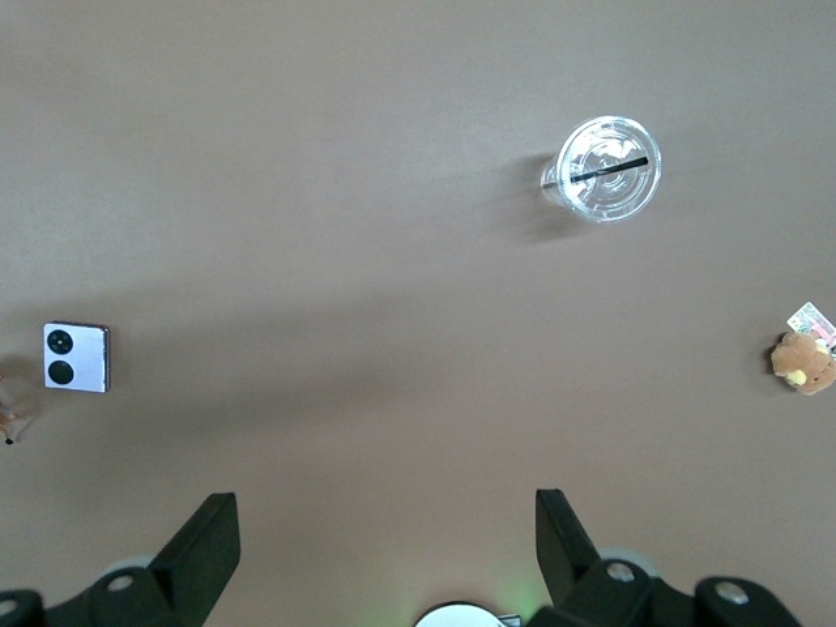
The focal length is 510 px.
check: width of the phone < 0.1 metres? Reply YES or NO.
YES
Depth estimate for the phone, please. Roughly is fine.
0.62 metres
